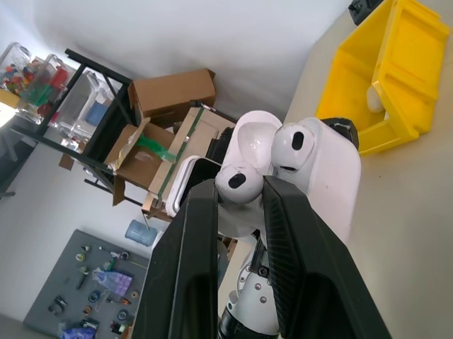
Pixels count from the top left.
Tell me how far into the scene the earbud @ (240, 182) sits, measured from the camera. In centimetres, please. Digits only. 9.4
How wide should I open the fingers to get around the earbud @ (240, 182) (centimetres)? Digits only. 1.6
